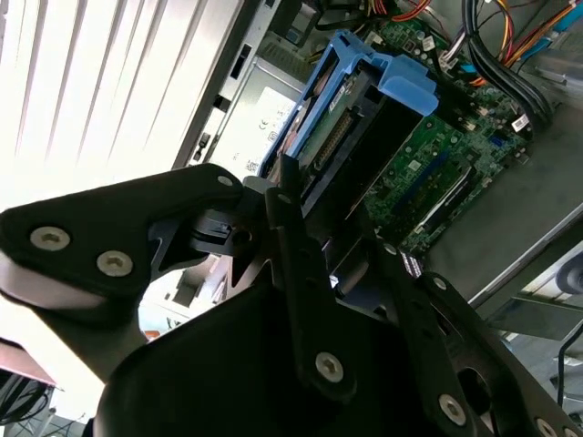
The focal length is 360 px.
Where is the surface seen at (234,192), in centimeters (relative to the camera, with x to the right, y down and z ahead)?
(-1.7, -0.7, 10.7)

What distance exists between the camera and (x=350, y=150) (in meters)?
0.123

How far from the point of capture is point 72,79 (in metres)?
0.445

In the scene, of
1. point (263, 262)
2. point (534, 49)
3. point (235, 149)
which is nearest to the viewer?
point (263, 262)

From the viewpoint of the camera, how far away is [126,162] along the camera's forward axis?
0.502m

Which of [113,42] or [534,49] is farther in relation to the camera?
[113,42]

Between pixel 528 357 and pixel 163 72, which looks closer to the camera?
pixel 163 72

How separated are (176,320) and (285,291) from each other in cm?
64.8

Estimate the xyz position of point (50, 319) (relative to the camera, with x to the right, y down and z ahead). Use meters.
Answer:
(-0.044, 0.019, 0.065)

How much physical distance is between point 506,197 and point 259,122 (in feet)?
1.060

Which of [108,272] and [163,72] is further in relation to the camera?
[163,72]

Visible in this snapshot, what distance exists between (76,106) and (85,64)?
0.189 feet

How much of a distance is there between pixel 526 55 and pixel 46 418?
2.763 metres

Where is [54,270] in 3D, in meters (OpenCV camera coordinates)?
(-0.041, 0.009, 0.062)

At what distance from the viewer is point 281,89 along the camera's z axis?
11.40 inches

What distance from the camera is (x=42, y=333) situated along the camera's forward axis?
6.5 centimetres

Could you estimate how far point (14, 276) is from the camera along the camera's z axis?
0.063 meters

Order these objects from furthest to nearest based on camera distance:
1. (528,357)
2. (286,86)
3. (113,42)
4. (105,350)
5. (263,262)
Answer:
(528,357) > (113,42) > (286,86) > (263,262) > (105,350)

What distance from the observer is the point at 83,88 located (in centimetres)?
45.1

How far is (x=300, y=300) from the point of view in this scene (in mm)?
76

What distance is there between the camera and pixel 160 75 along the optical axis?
43.9 centimetres

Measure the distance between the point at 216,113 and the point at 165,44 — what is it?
19.5cm

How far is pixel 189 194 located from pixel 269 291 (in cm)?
3.5
